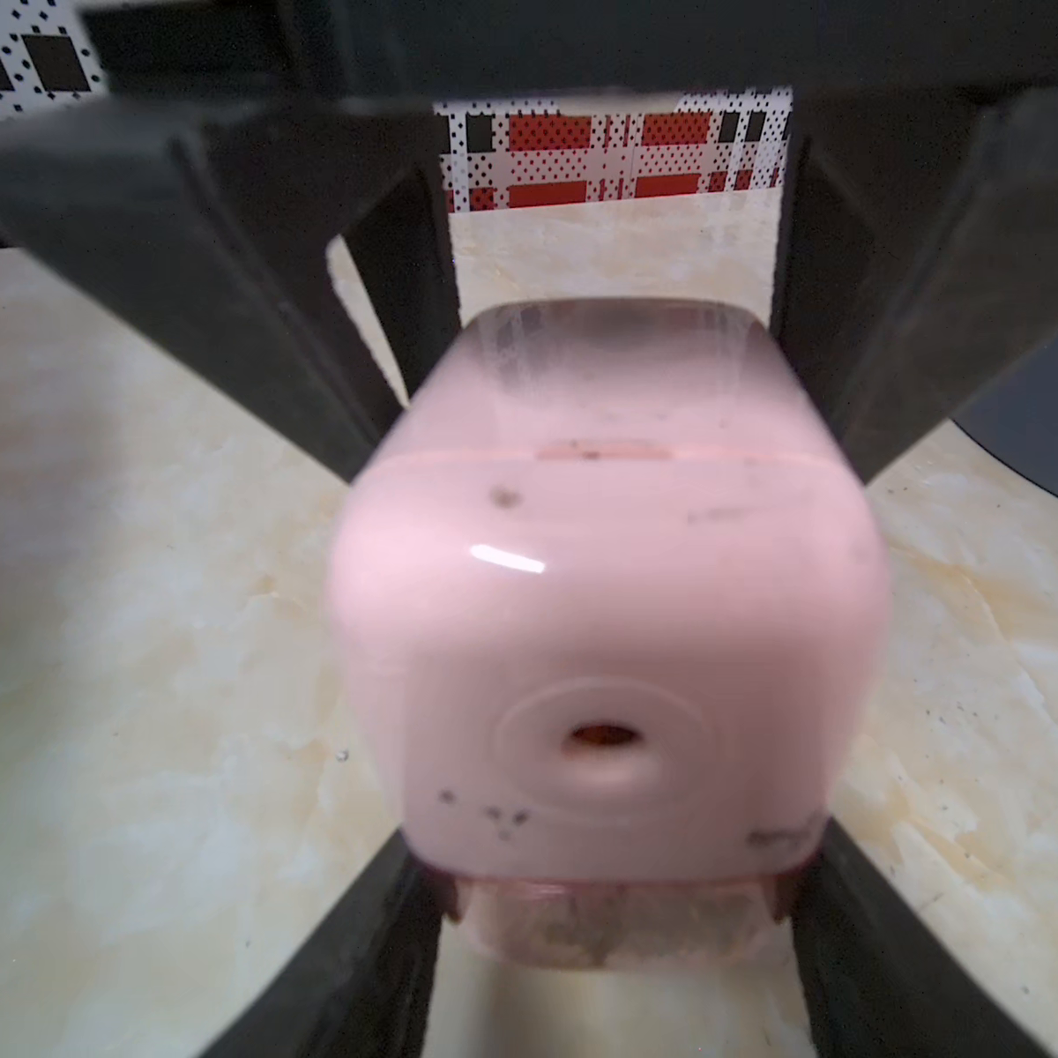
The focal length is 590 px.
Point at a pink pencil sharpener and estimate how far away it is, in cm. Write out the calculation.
Position in the image: (612, 592)
Endpoints: (337, 633), (882, 633)
Apparent size = 882 - 337 = 545 px
Physical size: about 4.6 cm
Depth = focal length * physical size / apparent size = 590 * 4.6 / 545 = 5.0 cm
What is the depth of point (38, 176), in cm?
4.7
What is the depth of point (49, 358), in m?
0.239
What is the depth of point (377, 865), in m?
0.080
